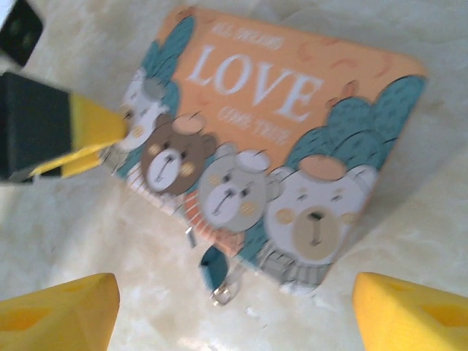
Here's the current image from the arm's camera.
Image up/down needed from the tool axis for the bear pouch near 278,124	Up
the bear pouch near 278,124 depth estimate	16 cm
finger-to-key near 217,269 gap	11 cm
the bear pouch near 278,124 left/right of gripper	Right
